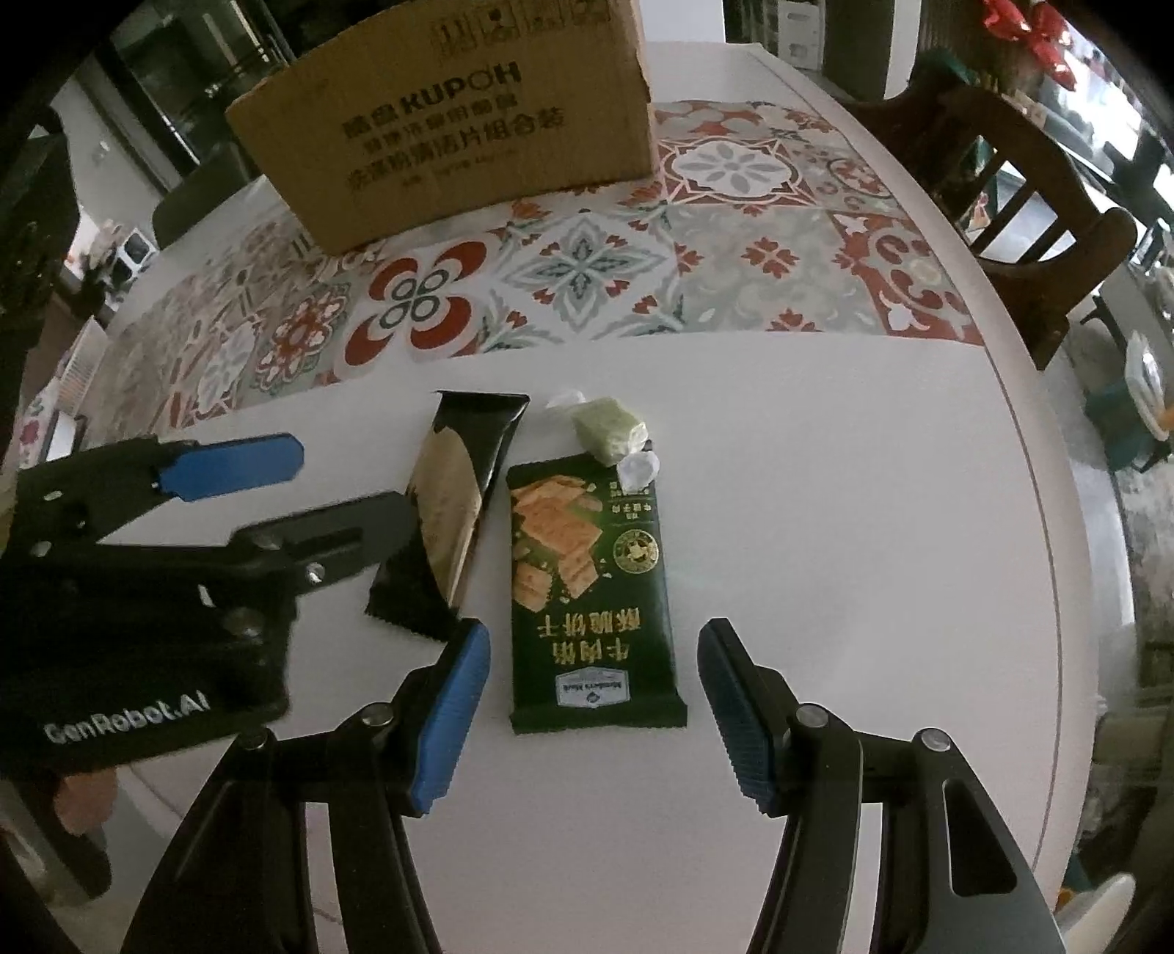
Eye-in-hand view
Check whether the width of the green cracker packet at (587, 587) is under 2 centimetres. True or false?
False.
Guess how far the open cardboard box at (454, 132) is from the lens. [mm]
172 millimetres.
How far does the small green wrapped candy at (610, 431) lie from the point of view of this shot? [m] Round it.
0.14 metres.
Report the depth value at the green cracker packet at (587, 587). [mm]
131 millimetres.
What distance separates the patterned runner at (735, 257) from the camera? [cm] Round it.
18 centimetres.
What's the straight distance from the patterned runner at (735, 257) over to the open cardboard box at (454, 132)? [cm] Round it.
16 centimetres.
